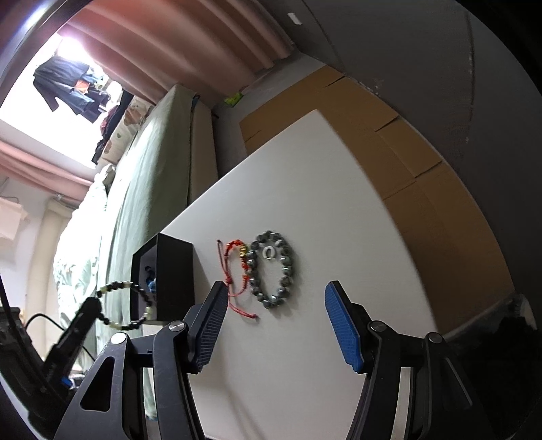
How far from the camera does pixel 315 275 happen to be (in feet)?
0.547

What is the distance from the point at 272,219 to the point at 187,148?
807 millimetres

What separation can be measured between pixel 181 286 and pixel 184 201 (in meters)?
0.479

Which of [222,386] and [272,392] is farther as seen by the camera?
[222,386]

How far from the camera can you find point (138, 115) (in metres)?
1.234

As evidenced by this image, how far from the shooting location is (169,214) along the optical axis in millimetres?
573

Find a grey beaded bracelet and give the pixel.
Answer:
[273,268]

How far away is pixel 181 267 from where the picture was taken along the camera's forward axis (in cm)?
25.9

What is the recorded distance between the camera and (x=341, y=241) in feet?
0.527

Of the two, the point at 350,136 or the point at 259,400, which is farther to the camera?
the point at 350,136

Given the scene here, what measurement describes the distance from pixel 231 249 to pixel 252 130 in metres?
1.039

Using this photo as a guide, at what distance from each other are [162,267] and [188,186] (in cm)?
56.7

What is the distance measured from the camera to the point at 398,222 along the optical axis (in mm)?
526

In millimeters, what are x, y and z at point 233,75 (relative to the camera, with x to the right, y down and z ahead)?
(-285, -1118, 1153)

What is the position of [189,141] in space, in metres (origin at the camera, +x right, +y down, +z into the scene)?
(-0.399, -0.435, 0.865)

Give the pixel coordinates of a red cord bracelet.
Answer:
(237, 271)

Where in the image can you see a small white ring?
(269, 252)

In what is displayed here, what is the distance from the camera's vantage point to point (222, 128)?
130.1 centimetres

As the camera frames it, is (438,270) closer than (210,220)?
No

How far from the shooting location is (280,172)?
222 mm

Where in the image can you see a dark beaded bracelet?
[125,304]
